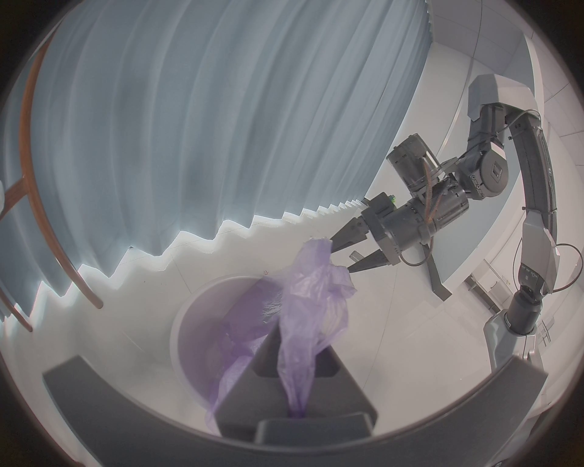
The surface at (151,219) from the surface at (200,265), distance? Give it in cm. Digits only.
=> 23
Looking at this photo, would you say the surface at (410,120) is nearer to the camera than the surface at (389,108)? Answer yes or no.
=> No
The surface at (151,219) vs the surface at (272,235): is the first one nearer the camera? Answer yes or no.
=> Yes
